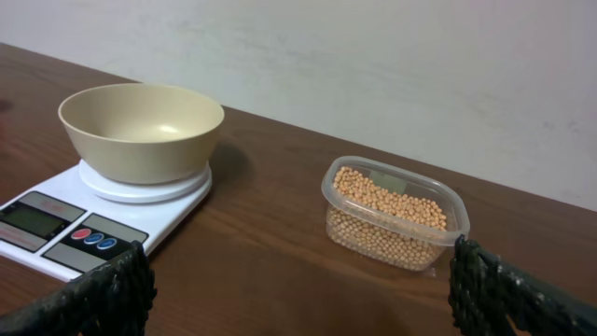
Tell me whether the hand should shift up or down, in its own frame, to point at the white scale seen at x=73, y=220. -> Down.
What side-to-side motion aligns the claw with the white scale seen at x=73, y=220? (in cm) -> Left by 21.6 cm.
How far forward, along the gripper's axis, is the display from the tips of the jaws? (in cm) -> 16.4 cm.
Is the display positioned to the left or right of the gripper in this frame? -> Left.
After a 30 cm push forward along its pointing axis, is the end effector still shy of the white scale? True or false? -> False.
